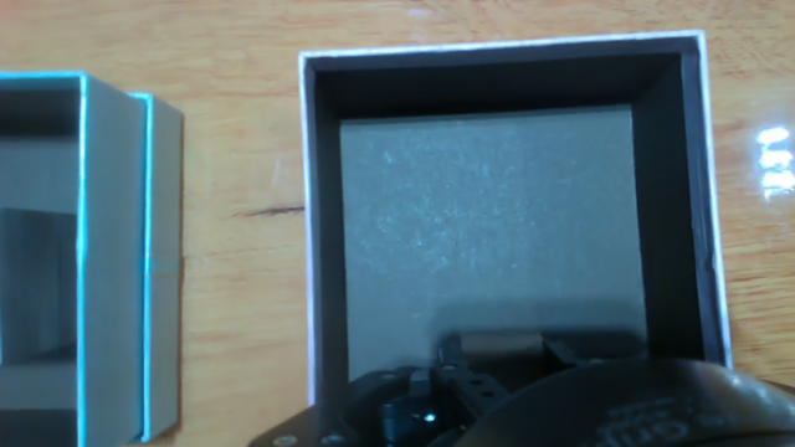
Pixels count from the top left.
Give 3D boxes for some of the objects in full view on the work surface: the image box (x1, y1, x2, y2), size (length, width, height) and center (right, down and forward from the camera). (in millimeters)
- open black box: [299, 31, 732, 401]; [145, 127, 78]; [41, 0, 238] mm

